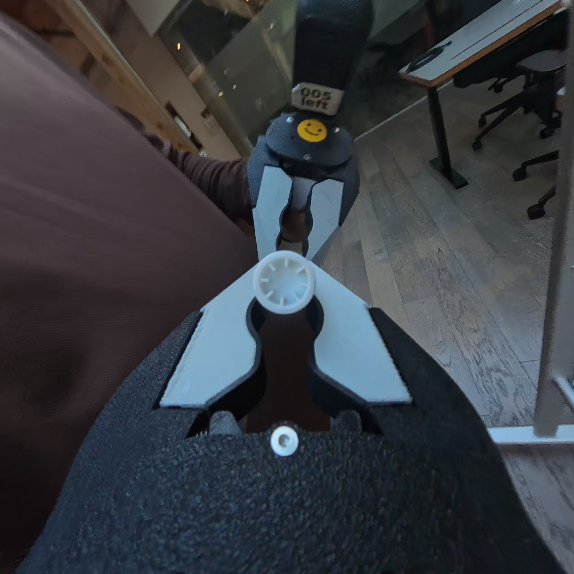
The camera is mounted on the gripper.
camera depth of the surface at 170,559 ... 0.037 meters.
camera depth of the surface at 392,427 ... 0.058 meters.
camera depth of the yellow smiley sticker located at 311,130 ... 0.207 meters.
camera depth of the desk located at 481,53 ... 1.179 meters.
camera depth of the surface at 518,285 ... 1.092 meters.
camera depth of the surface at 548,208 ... 1.256 meters.
